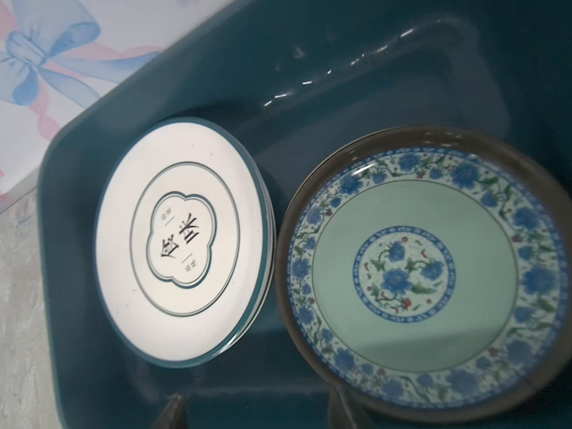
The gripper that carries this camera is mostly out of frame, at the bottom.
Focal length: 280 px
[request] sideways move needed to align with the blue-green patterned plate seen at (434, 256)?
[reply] 10.3 cm right
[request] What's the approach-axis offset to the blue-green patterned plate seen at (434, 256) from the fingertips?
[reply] 8.4 cm
